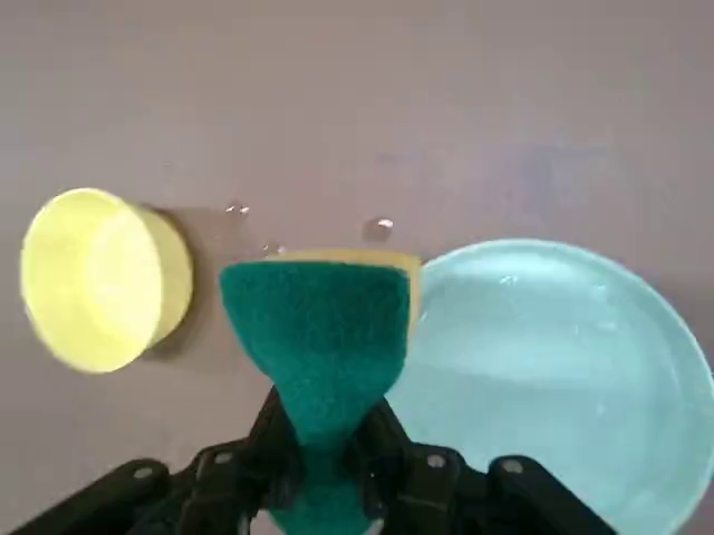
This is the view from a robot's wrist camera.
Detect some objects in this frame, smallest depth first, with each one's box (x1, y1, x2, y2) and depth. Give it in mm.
- light blue plate: [388, 240, 714, 535], 236 mm
- yellow cup: [20, 188, 193, 373], 321 mm

